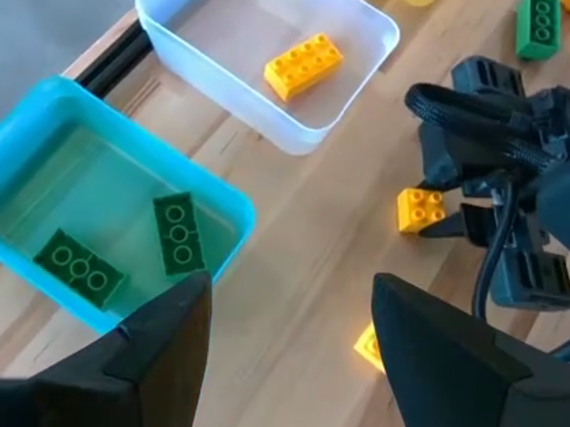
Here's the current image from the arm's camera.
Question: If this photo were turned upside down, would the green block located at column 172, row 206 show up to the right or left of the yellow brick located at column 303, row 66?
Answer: Right.

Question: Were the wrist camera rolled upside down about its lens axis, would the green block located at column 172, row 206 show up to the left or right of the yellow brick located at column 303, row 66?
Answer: Right.

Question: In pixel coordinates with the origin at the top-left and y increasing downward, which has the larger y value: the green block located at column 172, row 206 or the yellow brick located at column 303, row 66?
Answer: The green block.

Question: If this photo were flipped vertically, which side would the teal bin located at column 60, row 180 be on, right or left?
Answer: Left.

